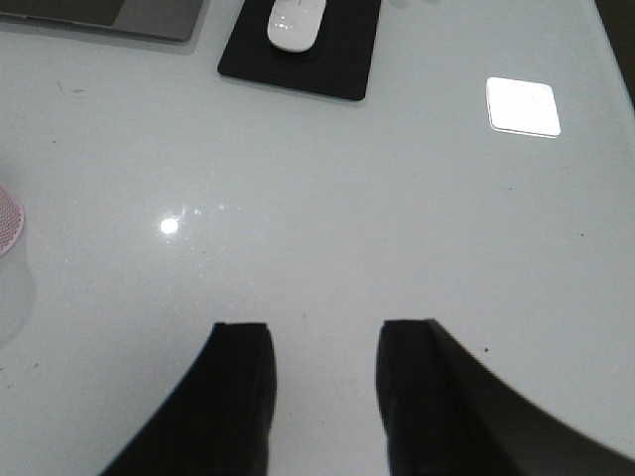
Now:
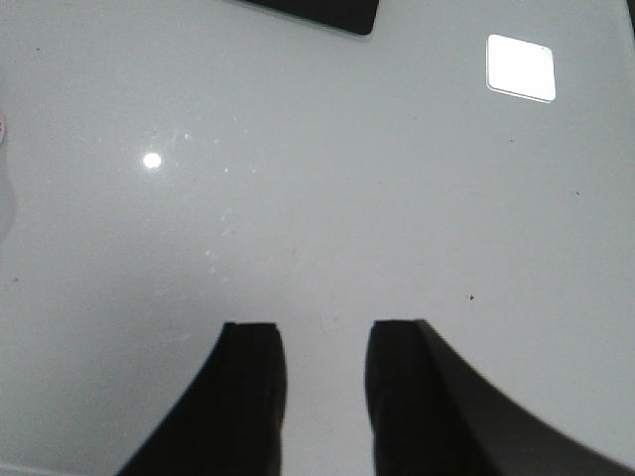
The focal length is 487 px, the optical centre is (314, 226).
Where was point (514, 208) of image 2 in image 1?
[532, 249]
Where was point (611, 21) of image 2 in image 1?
[609, 52]
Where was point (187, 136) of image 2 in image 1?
[197, 207]
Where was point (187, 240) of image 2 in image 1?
[201, 310]
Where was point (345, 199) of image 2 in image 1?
[357, 255]
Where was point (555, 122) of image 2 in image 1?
[563, 157]
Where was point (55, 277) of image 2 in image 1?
[74, 359]
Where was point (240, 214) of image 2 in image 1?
[253, 279]
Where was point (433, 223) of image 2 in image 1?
[449, 271]
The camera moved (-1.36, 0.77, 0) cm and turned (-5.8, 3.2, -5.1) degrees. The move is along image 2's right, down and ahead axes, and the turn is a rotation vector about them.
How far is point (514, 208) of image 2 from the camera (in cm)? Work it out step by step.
In image 1: (532, 249)
Lens distortion: small
Without the rotation = (532, 249) rotated by (5.8, -3.2, 5.1) degrees = (499, 217)
Parallax in x = 499 − 514 = -15 px
Pixels from centre = 499 − 314 = 185 px
Depth = (focal length × move right − pixels from centre × move ahead) ÷ parallax = (487 × (-1.36) − 185 × 0) ÷ (-15) = (-662.32 − 0) ÷ (-15) = -662.32 ÷ (-15) = 44.2 cm
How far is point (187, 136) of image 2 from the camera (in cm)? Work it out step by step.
In image 1: (197, 207)
Lens distortion: small
Without the rotation = (197, 207) rotated by (5.8, -3.2, 5.1) degrees = (171, 145)
Parallax in x = 171 − 187 = -16 px
Pixels from centre = 171 − 314 = -143 px
Depth = (focal length × move right − pixels from centre × move ahead) ÷ parallax = (487 × (-1.36) − (-143) × 0) ÷ (-16) = (-662.32 − 0) ÷ (-16) = -662.32 ÷ (-16) = 41.4 cm
